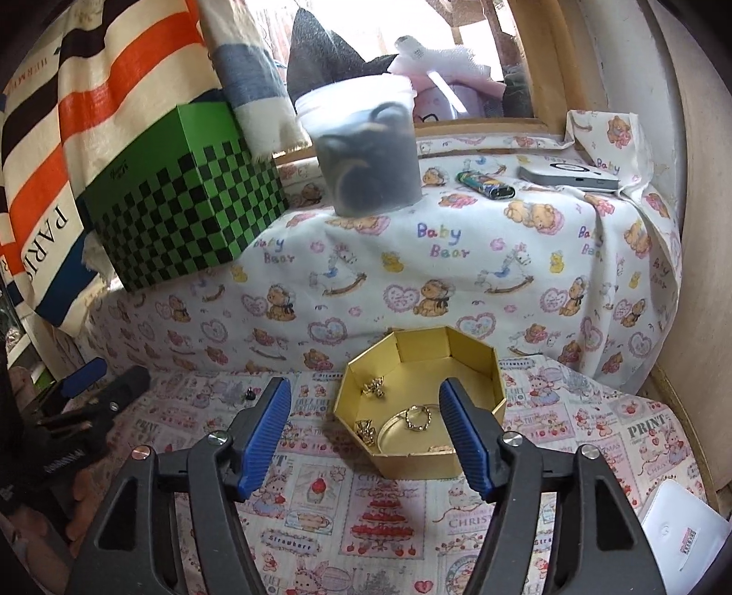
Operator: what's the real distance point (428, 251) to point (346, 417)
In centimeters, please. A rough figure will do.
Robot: roughly 14 cm
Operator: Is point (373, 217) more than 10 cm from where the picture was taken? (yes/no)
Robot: Yes
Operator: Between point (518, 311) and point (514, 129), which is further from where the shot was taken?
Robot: That's point (514, 129).
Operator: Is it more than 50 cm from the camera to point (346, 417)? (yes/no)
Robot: No
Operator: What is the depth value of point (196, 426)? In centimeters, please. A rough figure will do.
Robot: 24 cm or so.
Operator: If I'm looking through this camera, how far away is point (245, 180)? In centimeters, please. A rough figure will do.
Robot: Approximately 22 cm.
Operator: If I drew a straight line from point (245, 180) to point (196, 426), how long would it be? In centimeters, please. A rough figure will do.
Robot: 26 cm or so.
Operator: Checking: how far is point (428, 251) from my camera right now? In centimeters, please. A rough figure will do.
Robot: That's 20 cm.
